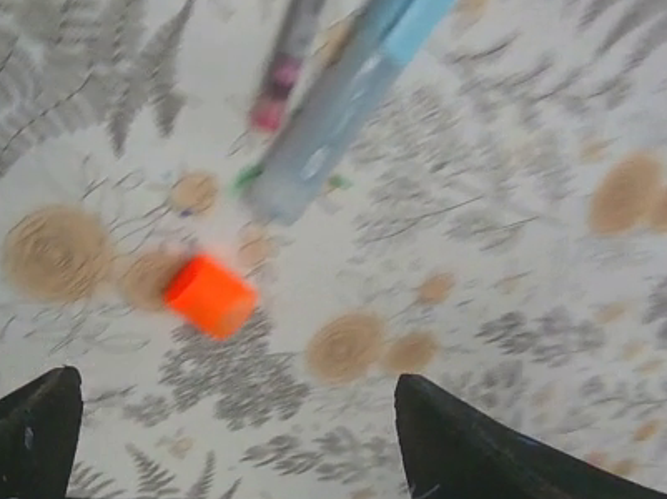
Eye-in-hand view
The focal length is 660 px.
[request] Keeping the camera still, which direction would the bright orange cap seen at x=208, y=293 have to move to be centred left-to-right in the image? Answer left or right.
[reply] right
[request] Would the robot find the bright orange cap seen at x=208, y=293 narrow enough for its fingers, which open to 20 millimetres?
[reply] no
